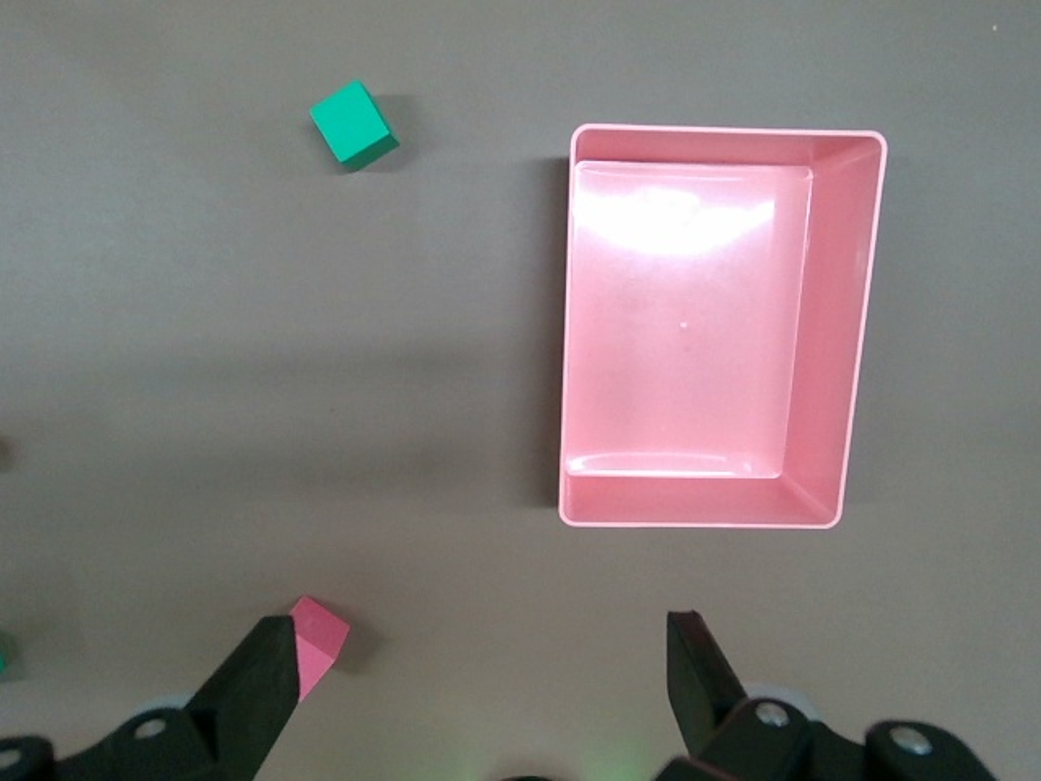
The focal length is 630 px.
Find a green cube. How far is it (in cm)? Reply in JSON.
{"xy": [360, 137], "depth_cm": 51.6}
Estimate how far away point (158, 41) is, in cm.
54.4
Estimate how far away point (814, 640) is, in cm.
66.9
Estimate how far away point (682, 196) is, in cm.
57.4
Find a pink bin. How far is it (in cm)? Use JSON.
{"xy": [721, 244], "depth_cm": 58.4}
